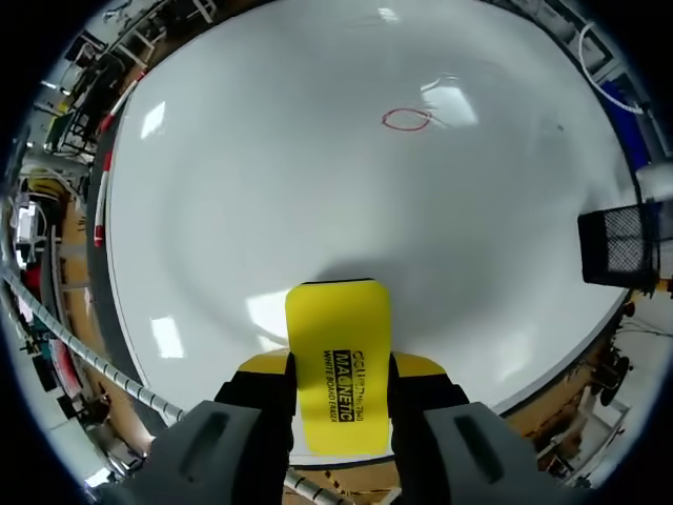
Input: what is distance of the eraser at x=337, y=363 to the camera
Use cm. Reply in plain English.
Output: The eraser at x=337, y=363 sits about 9.0 cm away.
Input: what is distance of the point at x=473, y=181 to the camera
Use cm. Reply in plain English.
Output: The point at x=473, y=181 sits about 13.2 cm away.
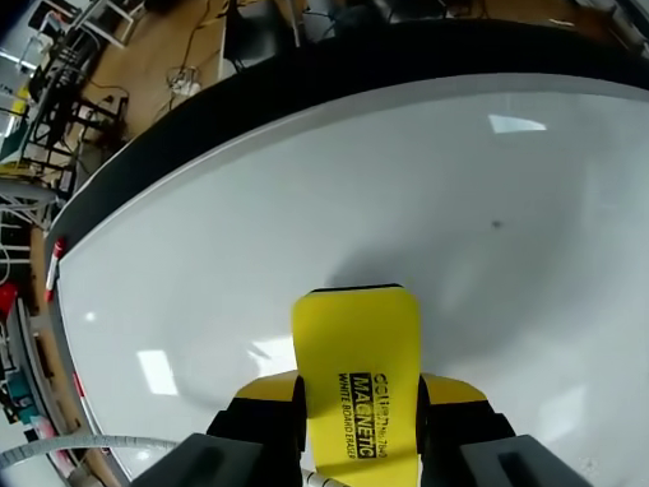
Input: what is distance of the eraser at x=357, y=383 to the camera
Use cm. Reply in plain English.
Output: The eraser at x=357, y=383 sits about 8.7 cm away.
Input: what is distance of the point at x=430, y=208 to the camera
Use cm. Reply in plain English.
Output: The point at x=430, y=208 sits about 12.8 cm away.
